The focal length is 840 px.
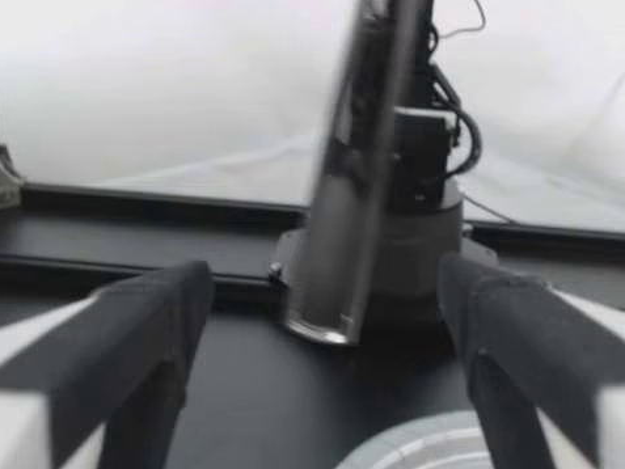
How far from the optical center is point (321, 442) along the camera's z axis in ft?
1.824

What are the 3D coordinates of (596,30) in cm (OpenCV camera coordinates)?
(31.4, -22.6, 91.6)

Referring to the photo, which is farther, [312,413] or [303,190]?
[303,190]

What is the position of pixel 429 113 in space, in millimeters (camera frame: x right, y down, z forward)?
(92, -96, 657)

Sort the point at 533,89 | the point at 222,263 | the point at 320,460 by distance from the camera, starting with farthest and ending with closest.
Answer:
the point at 533,89
the point at 222,263
the point at 320,460

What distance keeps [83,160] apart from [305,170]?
27.0cm

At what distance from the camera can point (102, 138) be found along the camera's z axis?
993mm

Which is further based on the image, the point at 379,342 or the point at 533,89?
the point at 533,89

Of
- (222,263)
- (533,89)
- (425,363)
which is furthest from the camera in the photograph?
(533,89)

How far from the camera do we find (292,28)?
3.209 feet

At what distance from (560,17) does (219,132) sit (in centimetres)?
41.9

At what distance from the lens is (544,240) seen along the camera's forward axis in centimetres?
86.1

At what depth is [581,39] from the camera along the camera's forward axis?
3.042 ft

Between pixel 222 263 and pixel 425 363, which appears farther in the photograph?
pixel 222 263

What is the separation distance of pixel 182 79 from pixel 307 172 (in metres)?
0.193

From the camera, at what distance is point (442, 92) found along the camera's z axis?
0.667 m

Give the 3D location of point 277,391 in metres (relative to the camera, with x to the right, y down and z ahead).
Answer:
(-0.026, 0.114, 0.608)

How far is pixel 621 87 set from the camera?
93.1 centimetres

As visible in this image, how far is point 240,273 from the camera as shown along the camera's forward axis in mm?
781

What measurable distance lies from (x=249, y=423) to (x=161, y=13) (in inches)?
21.38

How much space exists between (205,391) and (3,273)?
25.6 centimetres

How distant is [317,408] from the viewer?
59.2 centimetres

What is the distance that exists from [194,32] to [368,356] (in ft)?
1.585
